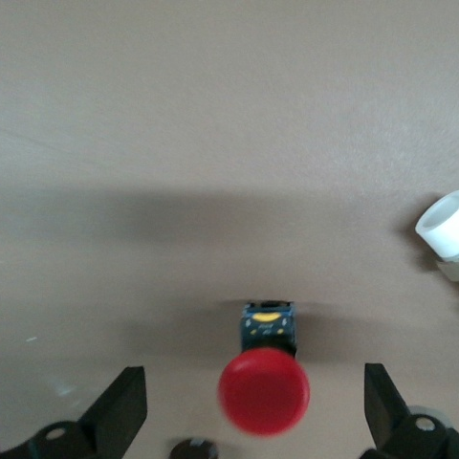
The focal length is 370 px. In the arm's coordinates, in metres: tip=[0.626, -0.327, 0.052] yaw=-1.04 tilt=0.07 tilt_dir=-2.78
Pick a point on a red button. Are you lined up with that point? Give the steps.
Red button: at (265, 390)
Where the gripper would land: (257, 373)
Error right in the picture ≈ 0.004 m
Error up in the picture ≈ 0.000 m
Picture right, in the arm's axes = (cos(yaw), sin(yaw)) = (cos(-1.04), sin(-1.04)) = (0.506, -0.862)
Picture up, in the arm's axes = (-sin(yaw), cos(yaw)) = (0.862, 0.506)
Move = error right × picture right + error up × picture up = 0.004 × (0.506, -0.862) + 0.000 × (0.862, 0.506) = (0.002, -0.003) m
Target = tip + move = (0.626, -0.327) + (0.002, -0.003) = (0.628, -0.330) m
Length of the move = √(0.002² + (-0.003)²) = 0.004 m
Lined up (within 0.02 m)? 0.004 < 0.02, so yes
